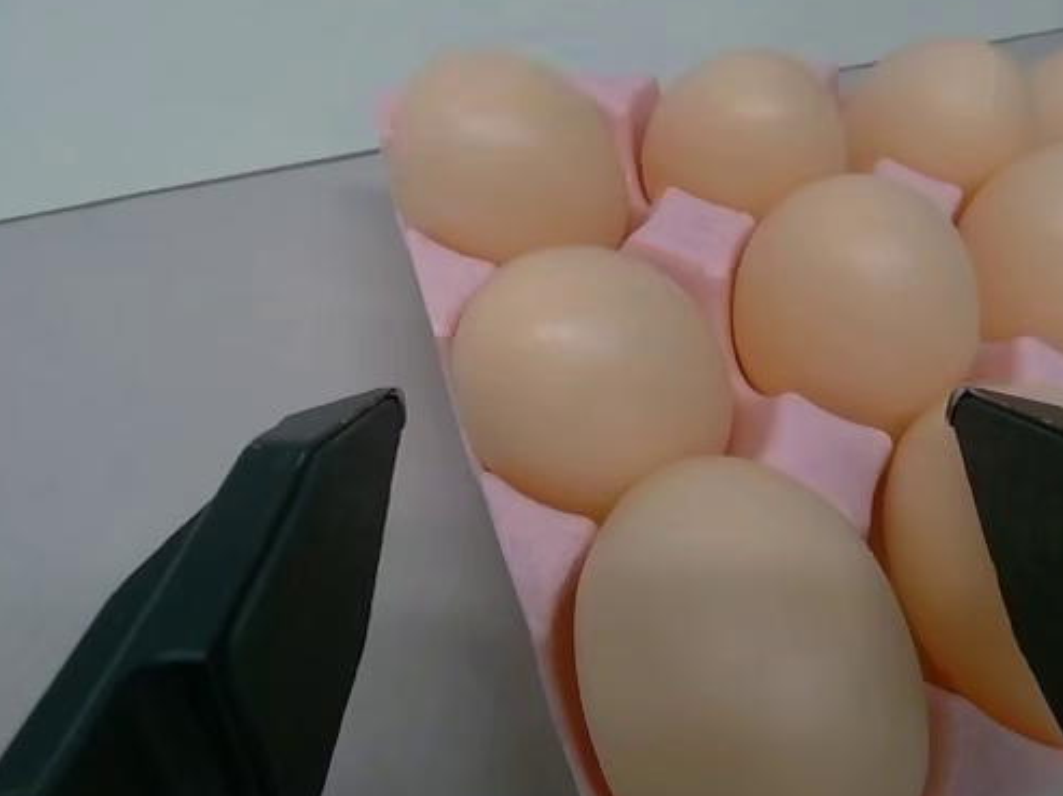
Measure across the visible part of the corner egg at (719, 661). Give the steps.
Real size ≈ 3.7 cm
Opposite edges: (579, 679), (909, 638)
Size in the image = sqrt((909 - 579)^2 + (679 - 638)^2) = 333 px
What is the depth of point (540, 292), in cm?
11.0
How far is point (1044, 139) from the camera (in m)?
0.186
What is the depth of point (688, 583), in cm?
8.9
